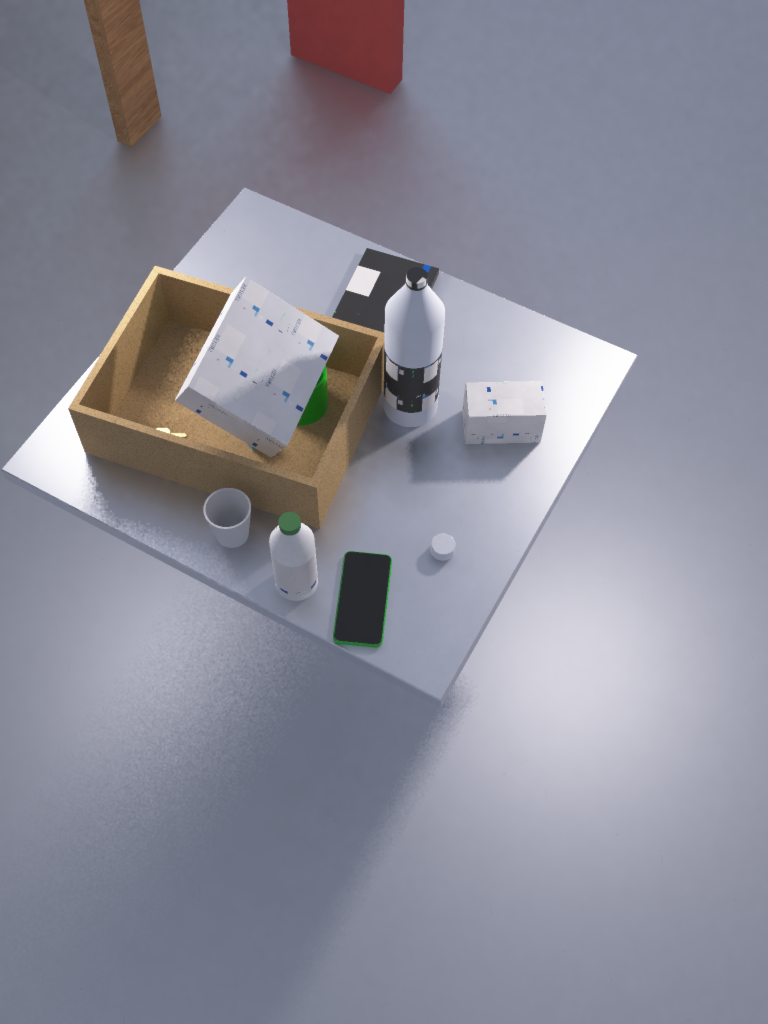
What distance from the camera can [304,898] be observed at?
7.375 feet

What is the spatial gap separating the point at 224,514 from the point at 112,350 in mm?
311

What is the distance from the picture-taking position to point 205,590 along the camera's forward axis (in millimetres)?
2576

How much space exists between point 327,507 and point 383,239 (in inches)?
58.49

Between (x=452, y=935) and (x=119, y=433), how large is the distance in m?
1.148

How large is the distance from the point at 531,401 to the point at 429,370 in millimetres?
174

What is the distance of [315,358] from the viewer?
1.764 metres

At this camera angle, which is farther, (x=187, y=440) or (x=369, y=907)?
(x=369, y=907)

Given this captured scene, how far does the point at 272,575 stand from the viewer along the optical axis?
5.753 feet

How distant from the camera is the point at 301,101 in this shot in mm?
3364

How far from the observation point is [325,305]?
79.38 inches

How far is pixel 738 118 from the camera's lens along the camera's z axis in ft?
10.980

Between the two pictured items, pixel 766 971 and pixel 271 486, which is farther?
pixel 766 971

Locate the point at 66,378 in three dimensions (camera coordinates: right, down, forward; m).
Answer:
(-0.772, -0.325, 2.862)

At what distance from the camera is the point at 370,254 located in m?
2.056

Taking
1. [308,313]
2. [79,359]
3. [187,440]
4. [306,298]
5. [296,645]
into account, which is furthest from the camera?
[79,359]

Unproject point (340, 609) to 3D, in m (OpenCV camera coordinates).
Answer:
(-0.063, 0.142, 1.717)
